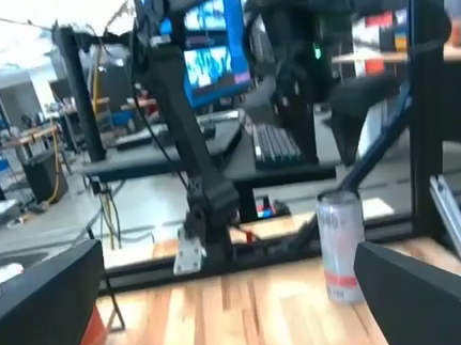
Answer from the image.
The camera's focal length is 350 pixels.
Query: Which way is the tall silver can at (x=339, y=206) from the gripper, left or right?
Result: Confirmed: right.
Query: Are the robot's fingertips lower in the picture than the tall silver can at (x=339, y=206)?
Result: Yes.
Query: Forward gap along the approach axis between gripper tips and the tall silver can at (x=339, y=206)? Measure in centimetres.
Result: 30.9 cm.
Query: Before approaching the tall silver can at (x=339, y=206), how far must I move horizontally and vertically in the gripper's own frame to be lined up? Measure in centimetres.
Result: It's 16.6 cm to the right and 10.7 cm down.
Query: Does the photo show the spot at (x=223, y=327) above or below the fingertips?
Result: The spot at (x=223, y=327) appears below the fingertips in the photo.
